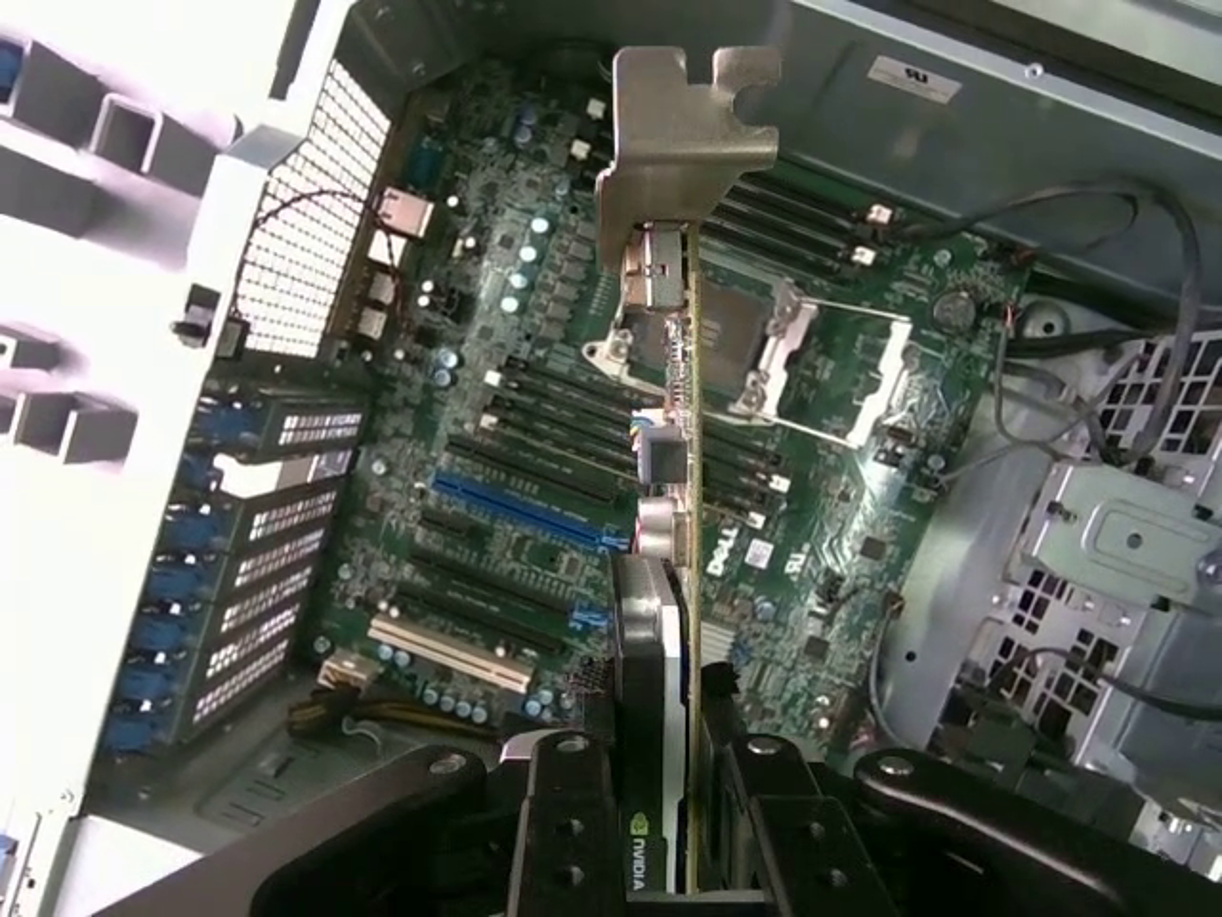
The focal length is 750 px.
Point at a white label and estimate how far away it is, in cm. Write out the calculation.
Position in the image: (888, 71)
Edges: (872, 65), (955, 95)
Size in the image = √((955 − 872)² + (95 − 65)²) = 88 px
True size ≈ 3.1 cm
Depth = focal length × true size / size in the image = 750 × 3.1 / 88 = 26.4 cm
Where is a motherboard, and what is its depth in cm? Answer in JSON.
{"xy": [846, 339], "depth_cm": 37.3}
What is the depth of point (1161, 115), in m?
0.227
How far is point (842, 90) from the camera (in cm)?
28.5
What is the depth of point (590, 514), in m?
0.383
